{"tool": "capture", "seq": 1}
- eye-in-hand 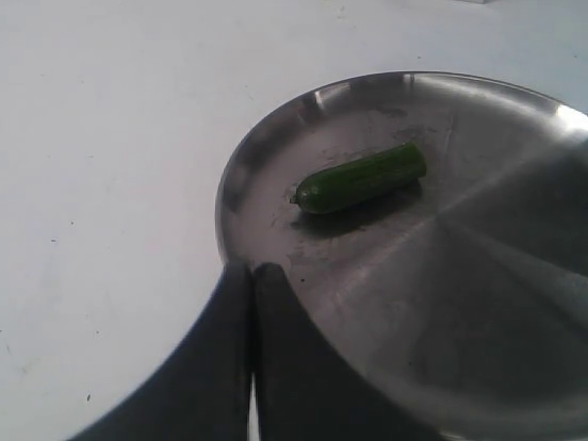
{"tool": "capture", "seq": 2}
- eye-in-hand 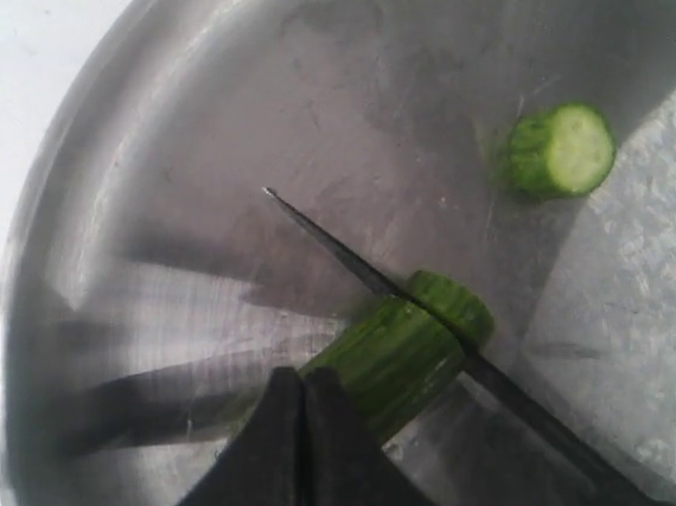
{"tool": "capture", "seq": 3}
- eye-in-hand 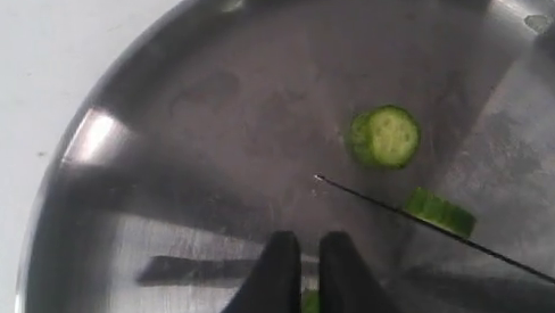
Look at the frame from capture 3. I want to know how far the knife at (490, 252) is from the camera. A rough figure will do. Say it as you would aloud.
Twenty-three centimetres
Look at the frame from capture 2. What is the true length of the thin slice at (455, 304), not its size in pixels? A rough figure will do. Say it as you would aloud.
Two centimetres
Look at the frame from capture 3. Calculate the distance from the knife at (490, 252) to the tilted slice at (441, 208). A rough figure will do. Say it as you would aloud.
Three centimetres
